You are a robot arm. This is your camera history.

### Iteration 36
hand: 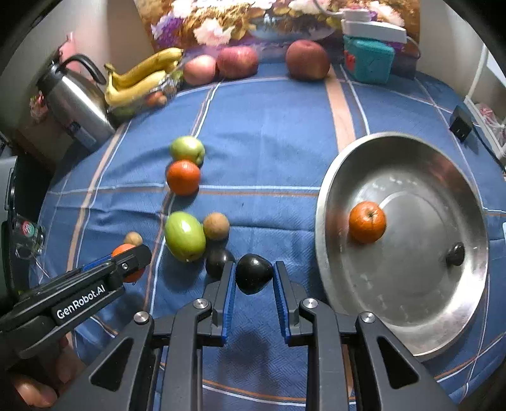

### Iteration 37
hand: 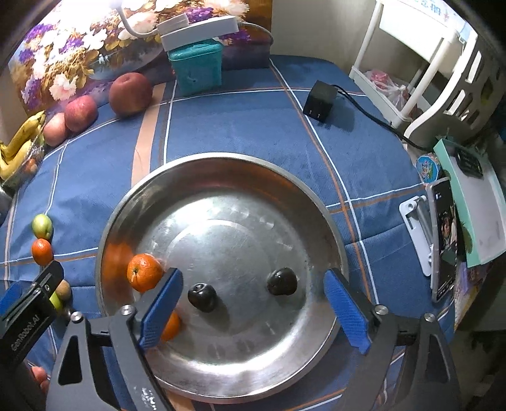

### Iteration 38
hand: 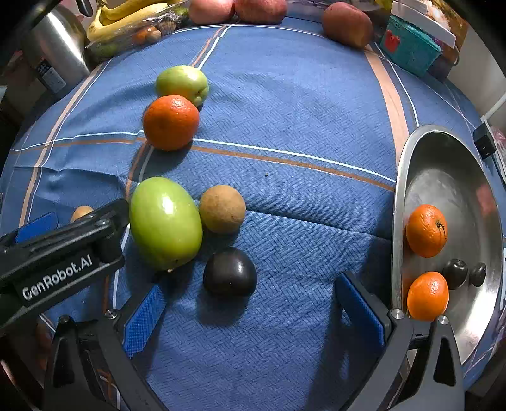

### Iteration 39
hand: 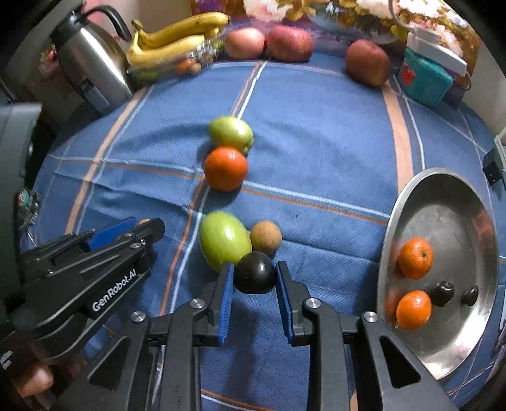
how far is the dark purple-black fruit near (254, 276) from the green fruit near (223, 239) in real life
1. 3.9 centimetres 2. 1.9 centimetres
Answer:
1
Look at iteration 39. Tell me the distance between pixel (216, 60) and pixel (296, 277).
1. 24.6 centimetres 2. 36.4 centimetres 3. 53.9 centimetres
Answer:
2
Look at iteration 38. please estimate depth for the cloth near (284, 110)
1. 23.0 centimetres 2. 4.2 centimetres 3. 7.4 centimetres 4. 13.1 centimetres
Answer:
4
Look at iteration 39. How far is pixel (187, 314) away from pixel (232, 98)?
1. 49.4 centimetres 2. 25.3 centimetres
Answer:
2
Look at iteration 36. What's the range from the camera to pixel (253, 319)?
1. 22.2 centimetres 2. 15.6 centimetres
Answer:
2
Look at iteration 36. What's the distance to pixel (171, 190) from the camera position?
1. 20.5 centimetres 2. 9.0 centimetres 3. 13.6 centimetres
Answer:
1
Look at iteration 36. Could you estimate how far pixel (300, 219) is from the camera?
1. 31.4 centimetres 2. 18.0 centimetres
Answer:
2
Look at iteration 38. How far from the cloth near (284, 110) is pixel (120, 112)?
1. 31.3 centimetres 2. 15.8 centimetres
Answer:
2
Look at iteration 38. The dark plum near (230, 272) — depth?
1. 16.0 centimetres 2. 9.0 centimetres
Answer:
2
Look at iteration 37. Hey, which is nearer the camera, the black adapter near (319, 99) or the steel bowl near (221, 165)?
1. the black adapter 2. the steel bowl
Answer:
2
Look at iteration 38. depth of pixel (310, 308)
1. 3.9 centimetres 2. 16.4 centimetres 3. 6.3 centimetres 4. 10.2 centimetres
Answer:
4
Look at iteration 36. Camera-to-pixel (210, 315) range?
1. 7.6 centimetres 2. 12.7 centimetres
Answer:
1
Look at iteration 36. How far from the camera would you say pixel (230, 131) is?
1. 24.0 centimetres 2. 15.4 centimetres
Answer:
1
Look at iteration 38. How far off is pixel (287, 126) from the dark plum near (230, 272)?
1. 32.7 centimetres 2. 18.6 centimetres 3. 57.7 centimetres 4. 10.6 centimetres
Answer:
4
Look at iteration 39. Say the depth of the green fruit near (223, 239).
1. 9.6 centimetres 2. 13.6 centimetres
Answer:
2
